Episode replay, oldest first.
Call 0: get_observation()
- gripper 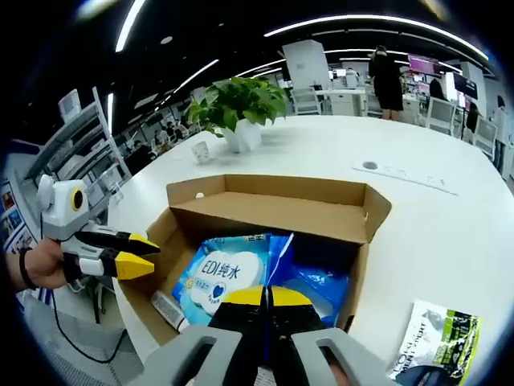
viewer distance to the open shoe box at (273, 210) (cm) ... 23
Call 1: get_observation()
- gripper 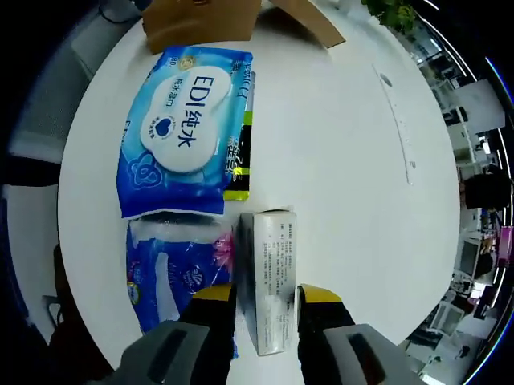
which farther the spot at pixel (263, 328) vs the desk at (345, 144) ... desk at (345, 144)
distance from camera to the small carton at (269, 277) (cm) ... 10
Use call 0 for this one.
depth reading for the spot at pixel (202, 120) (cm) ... 51
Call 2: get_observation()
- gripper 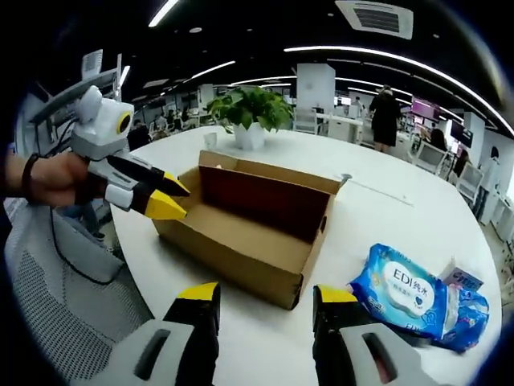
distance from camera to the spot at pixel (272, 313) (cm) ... 19
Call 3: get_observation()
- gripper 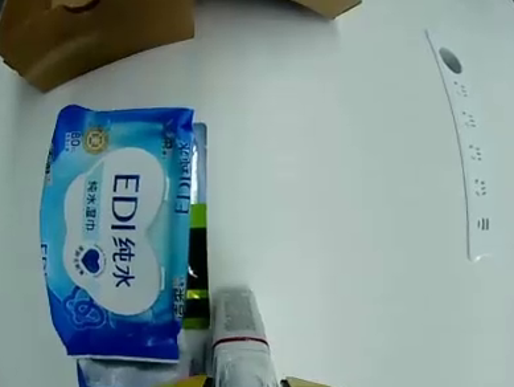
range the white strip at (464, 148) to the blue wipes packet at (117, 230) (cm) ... 36
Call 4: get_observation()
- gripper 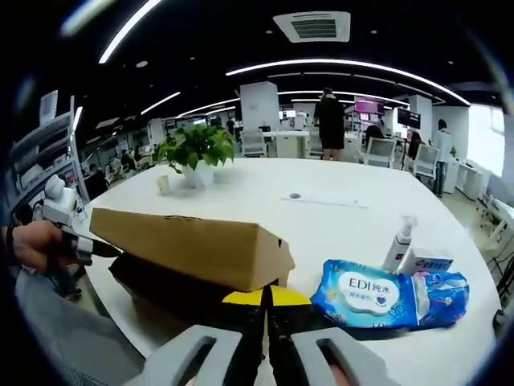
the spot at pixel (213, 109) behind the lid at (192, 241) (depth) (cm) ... 513
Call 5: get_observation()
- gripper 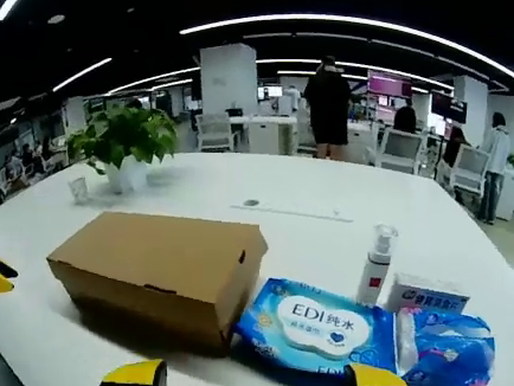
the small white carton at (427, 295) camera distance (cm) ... 25
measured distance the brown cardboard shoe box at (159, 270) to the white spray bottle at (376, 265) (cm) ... 26
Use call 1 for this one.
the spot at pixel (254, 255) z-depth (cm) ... 10
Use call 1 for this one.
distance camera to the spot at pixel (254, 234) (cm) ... 10
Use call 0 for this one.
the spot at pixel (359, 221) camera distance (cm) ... 18
